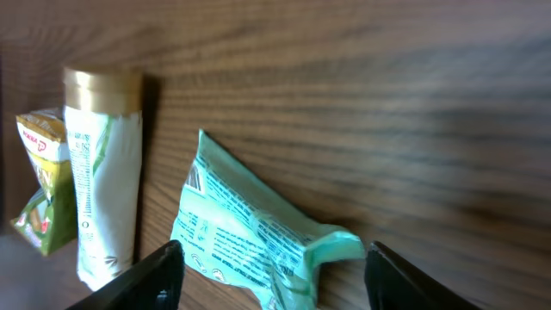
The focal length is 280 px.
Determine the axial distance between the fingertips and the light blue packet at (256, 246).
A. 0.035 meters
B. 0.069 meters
A
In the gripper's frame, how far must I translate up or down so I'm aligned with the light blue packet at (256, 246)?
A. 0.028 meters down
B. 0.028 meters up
A
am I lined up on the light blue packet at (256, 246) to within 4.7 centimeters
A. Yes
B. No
A
